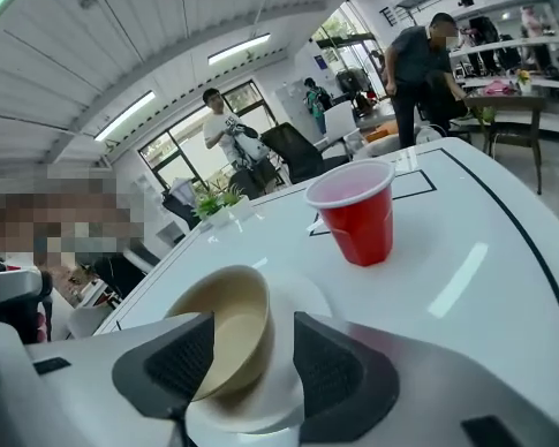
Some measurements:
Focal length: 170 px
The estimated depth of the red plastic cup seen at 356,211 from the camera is 12 cm.
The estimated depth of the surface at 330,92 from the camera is 419 cm.
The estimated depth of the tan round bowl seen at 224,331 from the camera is 15 cm.
